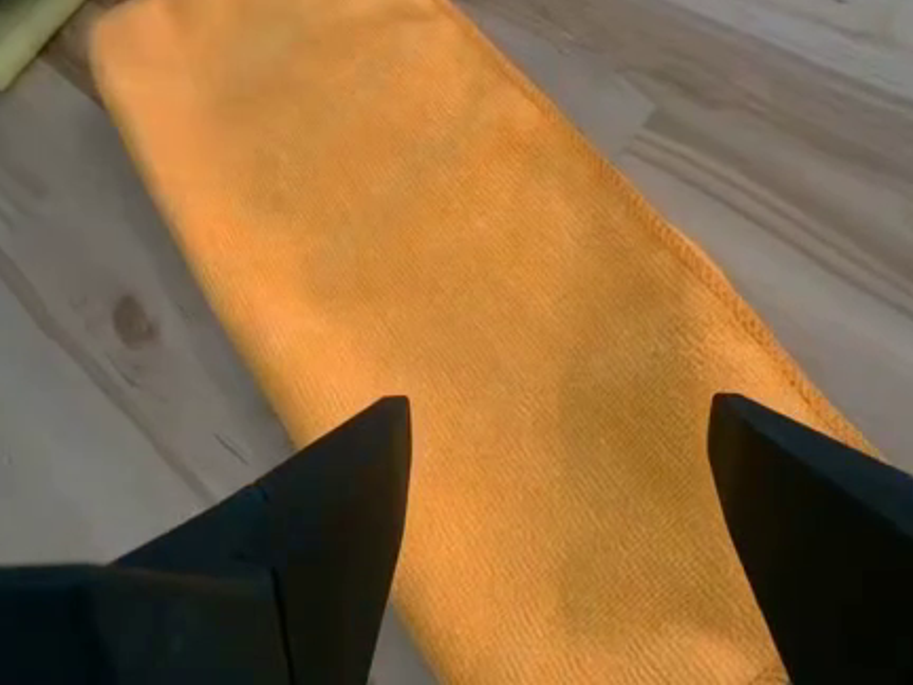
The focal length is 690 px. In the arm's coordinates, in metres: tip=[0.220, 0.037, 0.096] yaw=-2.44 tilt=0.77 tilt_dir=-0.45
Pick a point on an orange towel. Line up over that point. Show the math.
Orange towel: at (451, 326)
Where the gripper would land: (673, 476)
Offset right in the picture: about -0.075 m
Offset up in the picture: about 0.054 m
Picture right, in the arm's axes = (cos(yaw), sin(yaw)) = (cos(-2.44), sin(-2.44)) = (-0.764, -0.645)
Picture up, in the arm's axes = (-sin(yaw), cos(yaw)) = (0.645, -0.764)
Move = offset right * picture right + offset up * picture up = -0.075 * (-0.764, -0.645) + 0.054 * (0.645, -0.764) = (0.092, 0.007) m
Target = tip + move = (0.220, 0.037) + (0.092, 0.007) = (0.312, 0.044) m
Distance to move = sqrt(0.092^2 + 0.007^2) = 0.092 m
Lined up to begin with (within 0.02 m)? 0.092 >= 0.02, so no
